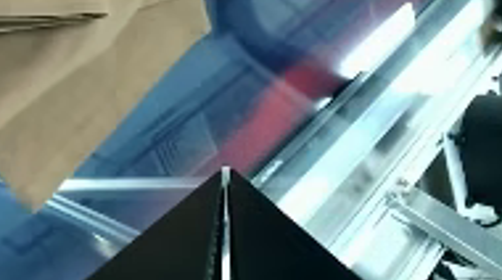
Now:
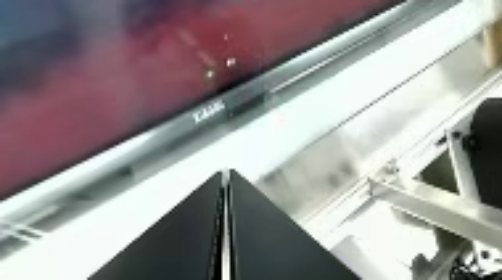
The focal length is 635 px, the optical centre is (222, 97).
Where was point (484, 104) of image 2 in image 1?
[473, 103]
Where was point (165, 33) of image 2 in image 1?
[242, 130]
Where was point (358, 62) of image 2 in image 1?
[378, 98]
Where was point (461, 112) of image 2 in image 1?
[456, 110]
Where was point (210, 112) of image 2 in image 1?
[273, 175]
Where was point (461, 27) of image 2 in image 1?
[457, 35]
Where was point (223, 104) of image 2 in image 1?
[281, 166]
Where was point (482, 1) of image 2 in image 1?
[475, 5]
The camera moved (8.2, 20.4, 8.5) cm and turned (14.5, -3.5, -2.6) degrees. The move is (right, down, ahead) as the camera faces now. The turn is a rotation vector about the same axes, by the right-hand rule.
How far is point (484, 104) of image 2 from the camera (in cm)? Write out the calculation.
Match in image 1: (473, 103)
Lens distortion: small
Without the rotation = (473, 103) rotated by (-14.5, 3.5, 2.6) degrees = (526, 283)
Disparity in y = 283 − 104 = 179 px
Pixels from centre = 283 − 97 = 186 px
Depth = (focal length × move down − pixels from centre × move ahead) ÷ disparity = (635 × 20.4 − 186 × 8.5) ÷ 179 = (12954 − 1581) ÷ 179 = 11373 ÷ 179 = 63.5 cm
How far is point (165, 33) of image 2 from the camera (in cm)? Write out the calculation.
Match in image 1: (242, 130)
Lens distortion: small
Without the rotation = (242, 130) rotated by (-14.5, 3.5, 2.6) degrees = (278, 299)
Disparity in y = 299 − 33 = 266 px
Pixels from centre = 299 − 97 = 202 px
Depth = (focal length × move down − pixels from centre × move ahead) ÷ disparity = (635 × 20.4 − 202 × 8.5) ÷ 266 = (12954 − 1717) ÷ 266 = 11237 ÷ 266 = 42.2 cm
